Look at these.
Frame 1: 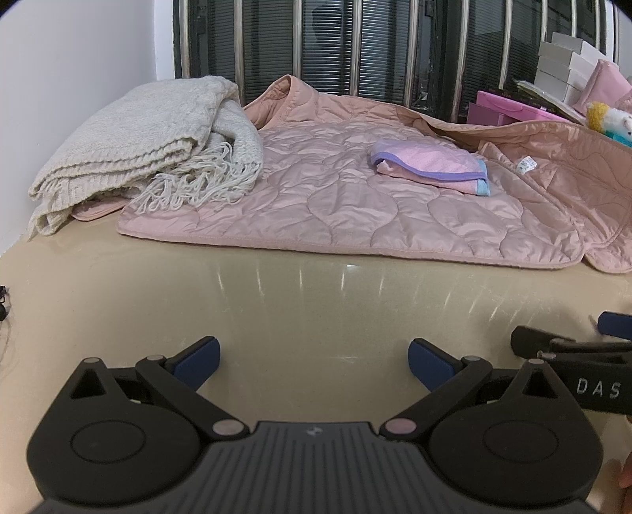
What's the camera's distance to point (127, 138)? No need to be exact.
27 cm

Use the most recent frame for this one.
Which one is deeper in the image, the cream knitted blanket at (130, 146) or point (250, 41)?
point (250, 41)

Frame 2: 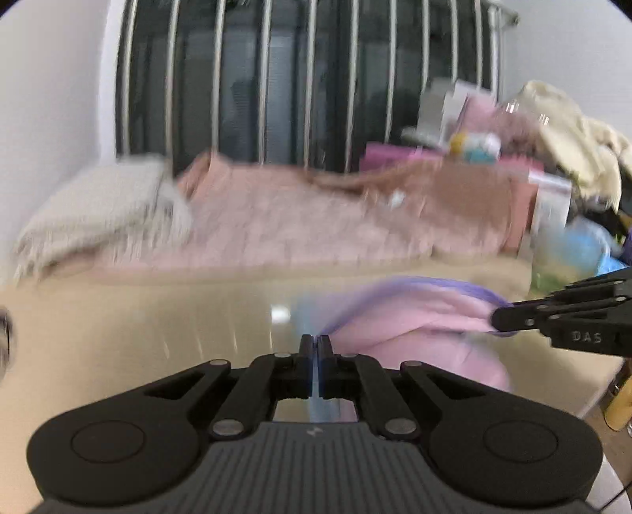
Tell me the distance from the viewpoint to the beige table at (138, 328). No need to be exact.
24 cm

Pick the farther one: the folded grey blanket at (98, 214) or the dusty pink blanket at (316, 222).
the dusty pink blanket

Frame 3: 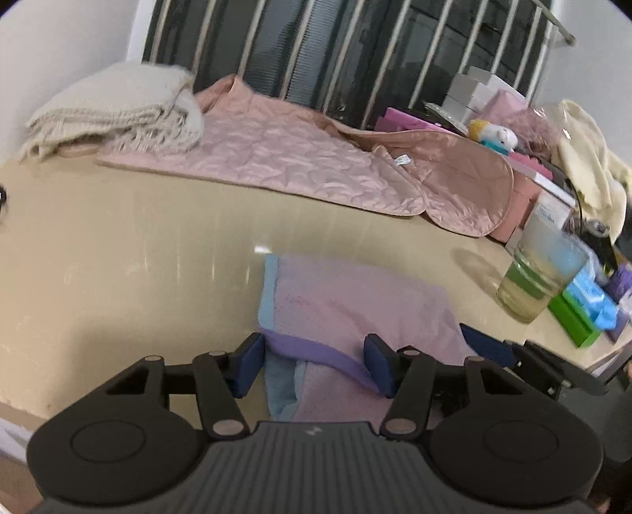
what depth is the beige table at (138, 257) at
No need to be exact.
20 cm

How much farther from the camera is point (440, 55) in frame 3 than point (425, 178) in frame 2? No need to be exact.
10 cm

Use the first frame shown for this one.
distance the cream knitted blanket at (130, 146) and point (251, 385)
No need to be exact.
28 cm

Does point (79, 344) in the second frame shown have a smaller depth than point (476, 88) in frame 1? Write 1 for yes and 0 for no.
1

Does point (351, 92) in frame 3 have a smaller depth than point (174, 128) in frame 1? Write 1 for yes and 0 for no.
0

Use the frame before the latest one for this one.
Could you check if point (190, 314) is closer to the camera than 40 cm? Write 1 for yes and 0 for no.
1

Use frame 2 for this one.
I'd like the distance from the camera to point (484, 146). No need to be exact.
49 cm

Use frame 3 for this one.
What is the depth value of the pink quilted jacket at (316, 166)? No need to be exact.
46 cm

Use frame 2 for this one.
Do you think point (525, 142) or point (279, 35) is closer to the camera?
point (525, 142)

